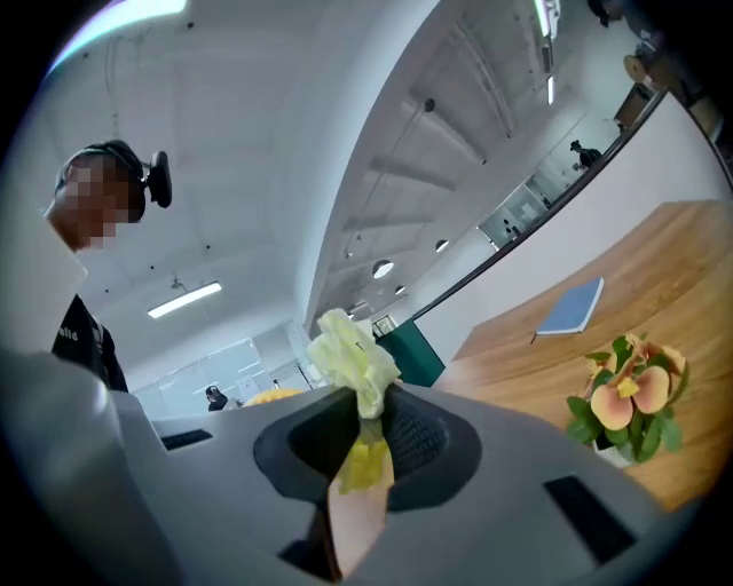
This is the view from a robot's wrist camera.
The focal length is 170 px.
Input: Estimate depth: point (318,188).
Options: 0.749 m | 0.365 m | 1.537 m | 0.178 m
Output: 1.537 m
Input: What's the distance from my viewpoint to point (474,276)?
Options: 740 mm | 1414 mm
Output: 740 mm
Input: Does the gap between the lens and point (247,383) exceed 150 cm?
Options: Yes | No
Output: Yes
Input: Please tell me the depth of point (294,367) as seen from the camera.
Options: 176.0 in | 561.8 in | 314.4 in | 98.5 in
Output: 176.0 in
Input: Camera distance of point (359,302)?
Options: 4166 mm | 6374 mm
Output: 6374 mm
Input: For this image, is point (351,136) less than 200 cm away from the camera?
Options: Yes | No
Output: Yes
